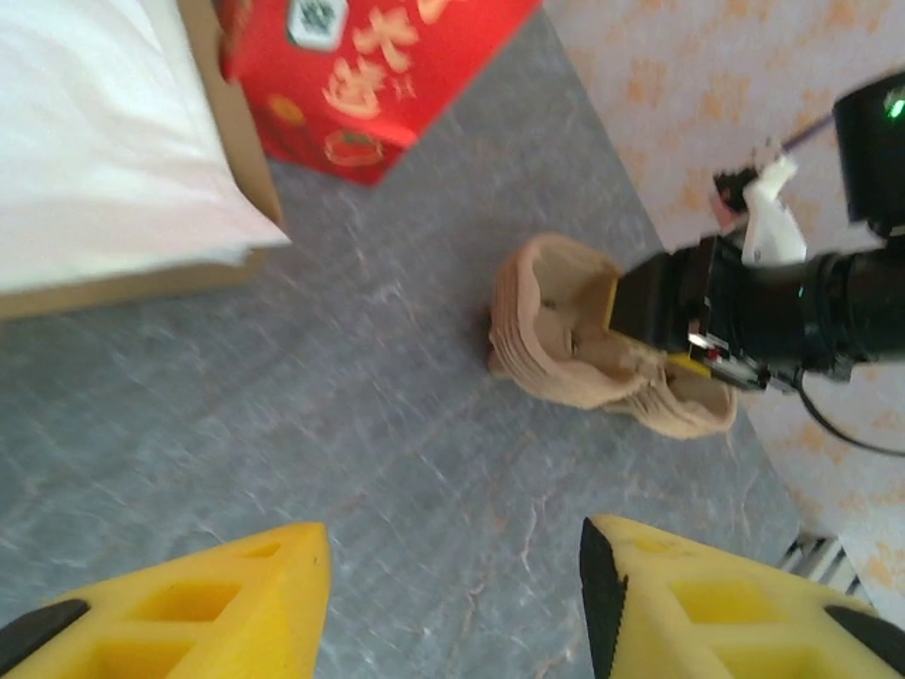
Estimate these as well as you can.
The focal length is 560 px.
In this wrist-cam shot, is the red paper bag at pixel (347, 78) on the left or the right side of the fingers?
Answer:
left
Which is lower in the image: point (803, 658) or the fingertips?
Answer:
Point (803, 658)
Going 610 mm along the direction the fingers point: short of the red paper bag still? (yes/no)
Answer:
No
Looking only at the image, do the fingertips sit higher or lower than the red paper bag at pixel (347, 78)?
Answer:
Lower
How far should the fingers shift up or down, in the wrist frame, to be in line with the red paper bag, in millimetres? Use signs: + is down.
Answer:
-69
